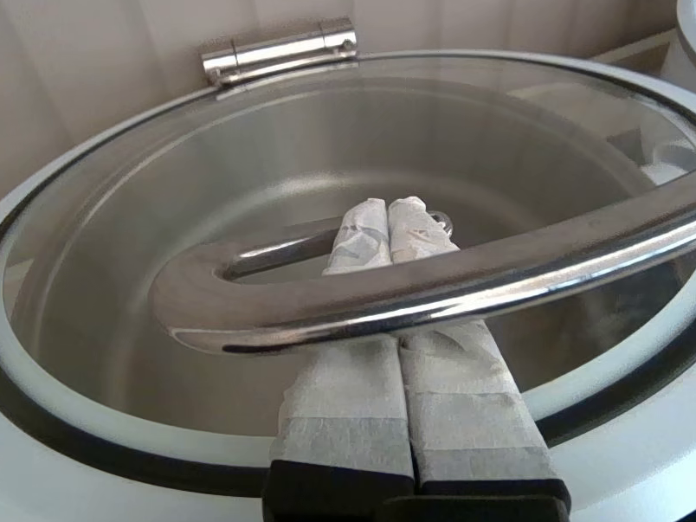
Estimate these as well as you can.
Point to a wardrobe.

I can't see the wardrobe here.

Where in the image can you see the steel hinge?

(279, 51)

